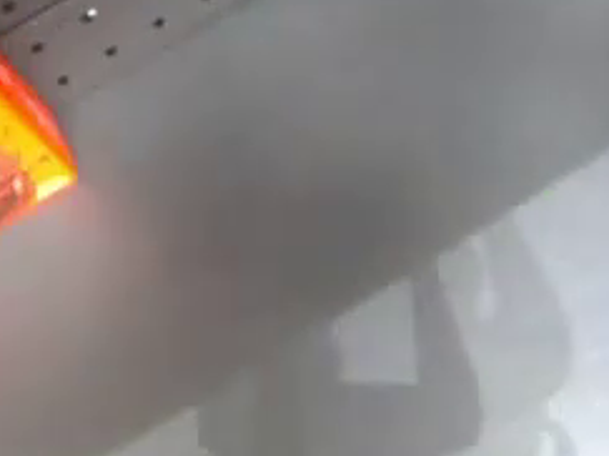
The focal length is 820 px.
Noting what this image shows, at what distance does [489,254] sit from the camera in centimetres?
30.9

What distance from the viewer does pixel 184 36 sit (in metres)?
0.37

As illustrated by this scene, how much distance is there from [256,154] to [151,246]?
58mm

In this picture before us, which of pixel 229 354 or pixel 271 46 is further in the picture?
pixel 271 46

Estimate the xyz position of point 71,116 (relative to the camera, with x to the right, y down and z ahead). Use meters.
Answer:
(-0.106, -0.051, 0.362)

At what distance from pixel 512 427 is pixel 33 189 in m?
0.21

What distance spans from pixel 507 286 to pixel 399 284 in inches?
1.51

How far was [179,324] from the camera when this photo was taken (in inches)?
12.39

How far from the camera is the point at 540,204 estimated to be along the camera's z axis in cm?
31.4

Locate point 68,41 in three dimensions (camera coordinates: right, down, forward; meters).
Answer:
(-0.101, -0.080, 0.337)

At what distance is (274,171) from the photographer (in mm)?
336

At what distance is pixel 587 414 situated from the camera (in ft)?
0.93

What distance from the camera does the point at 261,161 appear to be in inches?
13.34

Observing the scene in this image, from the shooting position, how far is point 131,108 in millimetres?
359

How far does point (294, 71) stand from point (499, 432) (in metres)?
0.17

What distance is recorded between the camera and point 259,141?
1.125ft

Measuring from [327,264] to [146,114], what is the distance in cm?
10.9

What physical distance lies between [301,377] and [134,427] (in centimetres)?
6.5

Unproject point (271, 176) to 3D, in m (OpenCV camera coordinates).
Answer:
(-0.014, -0.022, 0.335)
